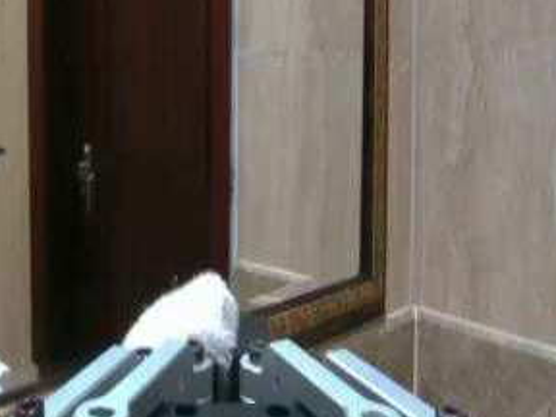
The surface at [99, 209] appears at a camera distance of 150.3 centimetres.
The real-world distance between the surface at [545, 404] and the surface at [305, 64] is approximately 47.5 centimetres.
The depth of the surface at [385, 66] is 81.0 centimetres.
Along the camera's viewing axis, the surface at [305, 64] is 100.6 centimetres out.
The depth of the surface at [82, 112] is 152.9 centimetres.
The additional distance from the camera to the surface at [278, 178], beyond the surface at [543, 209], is 24.8 centimetres.
